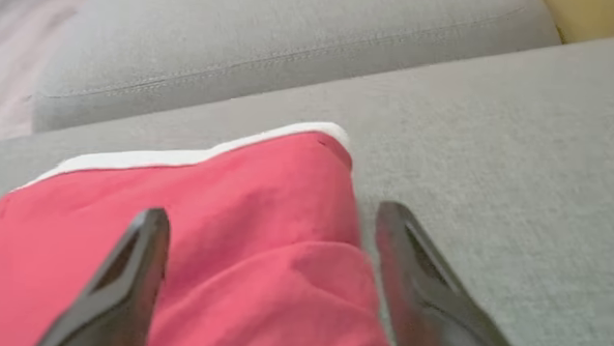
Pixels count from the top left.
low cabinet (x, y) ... Not in frame.
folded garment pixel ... (242, 327)
